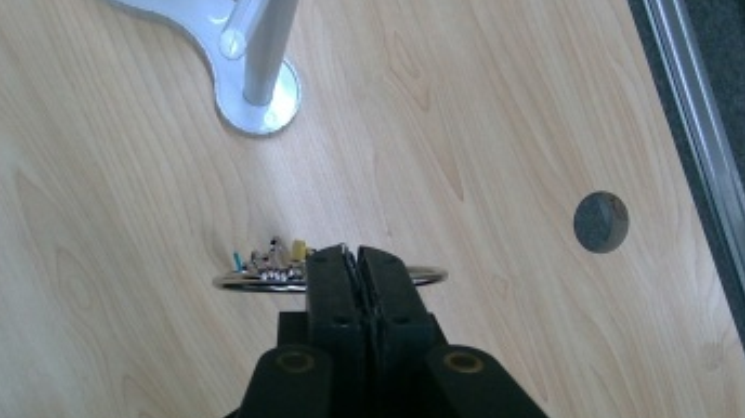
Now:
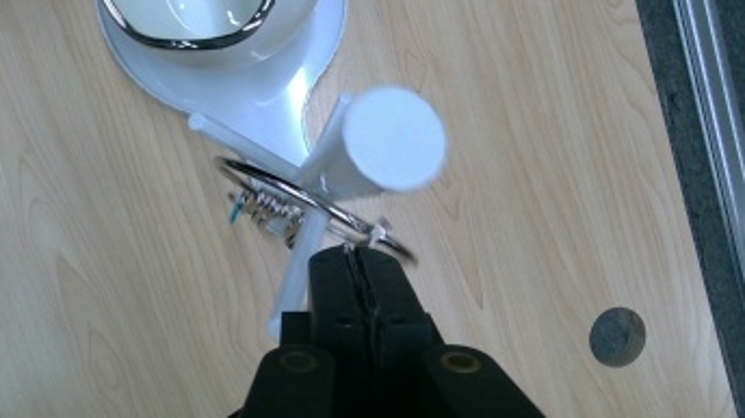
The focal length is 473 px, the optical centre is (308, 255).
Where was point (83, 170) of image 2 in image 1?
[35, 79]
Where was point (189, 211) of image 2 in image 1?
[151, 116]
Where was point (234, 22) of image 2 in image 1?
out of view
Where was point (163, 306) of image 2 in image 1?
[133, 218]
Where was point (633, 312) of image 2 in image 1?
[614, 196]
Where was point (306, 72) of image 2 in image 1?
out of view
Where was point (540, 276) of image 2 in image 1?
[518, 163]
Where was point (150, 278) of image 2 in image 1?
[116, 189]
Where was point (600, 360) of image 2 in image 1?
[587, 247]
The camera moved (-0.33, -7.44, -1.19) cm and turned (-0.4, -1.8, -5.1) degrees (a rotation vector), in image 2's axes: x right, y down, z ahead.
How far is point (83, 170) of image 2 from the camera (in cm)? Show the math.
In image 1: (35, 79)
Lens distortion: small
Corrected for the turn = (35, 79) rotated by (0.4, 1.8, 5.1) degrees = (70, 56)
Parallax in y = 56 - 170 = -114 px
Pixels from centre = 56 - 255 = -199 px
Depth = (focal length × move down - pixels from centre × move ahead) / parallax = (473 × (-7.44) - (-199) × (-1.19)) / (-114) = (-3519.12 - 236.81) / (-114) = -3755.93 / (-114) = 32.9 cm
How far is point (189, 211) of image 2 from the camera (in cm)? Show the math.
In image 1: (151, 116)
Lens distortion: small
Corrected for the turn = (151, 116) rotated by (0.4, 1.8, 5.1) degrees = (180, 101)
Parallax in y = 101 - 211 = -110 px
Pixels from centre = 101 - 255 = -154 px
Depth = (focal length × move down - pixels from centre × move ahead) / parallax = (473 × (-7.44) - (-154) × (-1.19)) / (-110) = (-3519.12 - 183.26) / (-110) = -3702.38 / (-110) = 33.7 cm
